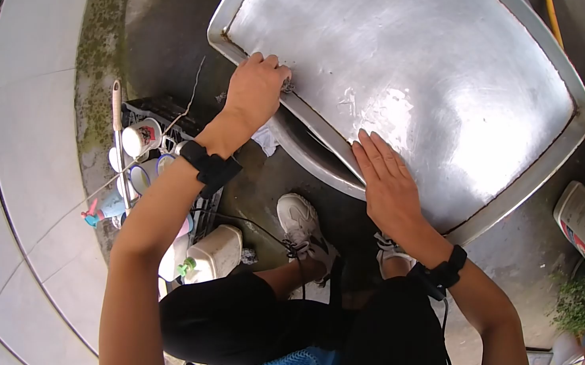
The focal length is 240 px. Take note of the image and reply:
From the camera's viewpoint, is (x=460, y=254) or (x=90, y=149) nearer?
(x=460, y=254)

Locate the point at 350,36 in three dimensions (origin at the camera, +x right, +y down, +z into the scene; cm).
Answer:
(9.0, -23.5, 33.1)

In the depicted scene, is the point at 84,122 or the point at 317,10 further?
the point at 84,122

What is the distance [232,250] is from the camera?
2.237 feet

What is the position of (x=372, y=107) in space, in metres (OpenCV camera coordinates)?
(0.124, -0.119, 0.358)

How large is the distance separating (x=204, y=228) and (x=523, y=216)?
2.930 feet

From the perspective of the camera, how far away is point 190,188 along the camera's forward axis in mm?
259

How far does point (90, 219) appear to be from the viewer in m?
0.502

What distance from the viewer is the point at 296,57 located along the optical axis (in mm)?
384

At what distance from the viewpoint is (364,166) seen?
1.167 ft

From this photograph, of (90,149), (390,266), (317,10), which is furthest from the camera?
(90,149)

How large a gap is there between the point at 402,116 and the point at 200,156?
29.3 centimetres

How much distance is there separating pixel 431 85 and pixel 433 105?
0.032 metres

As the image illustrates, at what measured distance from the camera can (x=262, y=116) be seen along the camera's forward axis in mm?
301

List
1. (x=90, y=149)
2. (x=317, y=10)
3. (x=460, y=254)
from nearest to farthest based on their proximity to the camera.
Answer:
(x=460, y=254) → (x=317, y=10) → (x=90, y=149)

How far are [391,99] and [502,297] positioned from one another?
13.09 inches

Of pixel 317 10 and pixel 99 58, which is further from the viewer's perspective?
pixel 99 58

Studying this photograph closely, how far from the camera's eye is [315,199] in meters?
0.613

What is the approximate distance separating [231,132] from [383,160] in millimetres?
219

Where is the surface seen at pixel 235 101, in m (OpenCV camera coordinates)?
(-0.073, -0.104, 0.294)

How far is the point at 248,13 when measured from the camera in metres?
0.383

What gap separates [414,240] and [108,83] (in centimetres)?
86.4

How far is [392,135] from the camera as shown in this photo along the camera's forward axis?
1.169 feet
